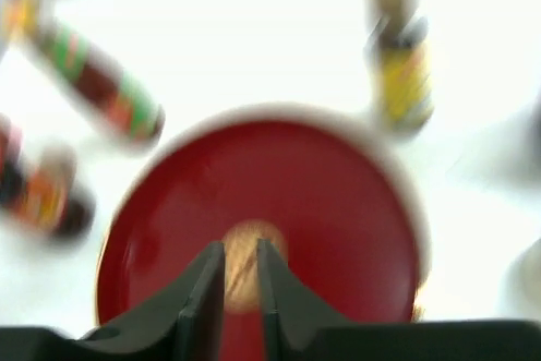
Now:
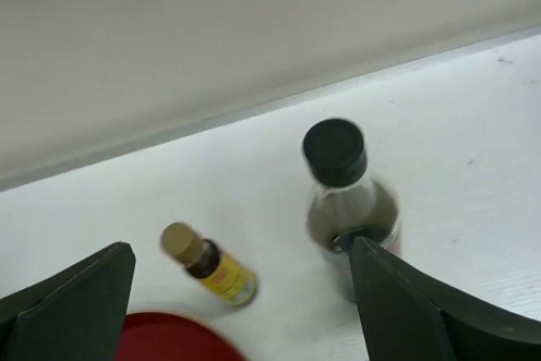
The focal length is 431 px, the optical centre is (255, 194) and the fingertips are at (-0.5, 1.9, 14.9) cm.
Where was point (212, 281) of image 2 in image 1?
[394, 79]
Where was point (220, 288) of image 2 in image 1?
[397, 95]
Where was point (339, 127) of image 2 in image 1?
out of view
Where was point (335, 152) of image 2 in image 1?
out of view
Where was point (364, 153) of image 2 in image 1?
out of view
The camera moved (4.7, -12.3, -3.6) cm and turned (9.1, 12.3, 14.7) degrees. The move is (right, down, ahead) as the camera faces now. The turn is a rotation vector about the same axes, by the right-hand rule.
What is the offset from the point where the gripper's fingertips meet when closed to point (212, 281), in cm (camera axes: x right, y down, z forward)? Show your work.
In image 1: (394, 79)
Lens distortion: small
Without the rotation = (394, 79) rotated by (-9.1, -12.3, -14.7) degrees = (273, 135)
Shift in y = 135 - 281 = -146 px
Pixels from centre = 135 - 194 = -59 px
Depth = (focal length × move down - pixels from centre × move ahead) / shift = (431 × (-12.3) - (-59) × (-3.6)) / (-146) = (-5301.3 - 212.4) / (-146) = -5513.7 / (-146) = 37.8 cm
Right of the camera = (x - centre x) × depth / focal length = (212 - 255) × 37.8 / 431 = -3.8 cm
Down from the camera = (y - centre y) × depth / focal length = (281 - 194) × 37.8 / 431 = 7.6 cm
Offset = (right, down, depth) - fingertips = (-3.8, 7.6, 37.8) - (-0.5, 1.9, 14.9) = (-3.3, 5.7, 22.9) cm
Between the fingers? no
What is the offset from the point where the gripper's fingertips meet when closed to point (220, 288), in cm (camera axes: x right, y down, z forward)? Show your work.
In image 1: (397, 95)
Lens distortion: small
Without the rotation = (397, 95) rotated by (-9.1, -12.3, -14.7) degrees = (279, 148)
Shift in y = 148 - 288 = -140 px
Pixels from centre = 148 - 194 = -46 px
Depth = (focal length × move down - pixels from centre × move ahead) / shift = (431 × (-12.3) - (-46) × (-3.6)) / (-140) = (-5301.3 - 165.6) / (-140) = -5466.9 / (-140) = 39.0 cm
Right of the camera = (x - centre x) × depth / focal length = (220 - 255) × 39.0 / 431 = -3.2 cm
Down from the camera = (y - centre y) × depth / focal length = (288 - 194) × 39.0 / 431 = 8.5 cm
Offset = (right, down, depth) - fingertips = (-3.2, 8.5, 39.0) - (-0.5, 1.9, 14.9) = (-2.7, 6.6, 24.1) cm
Between the fingers? no
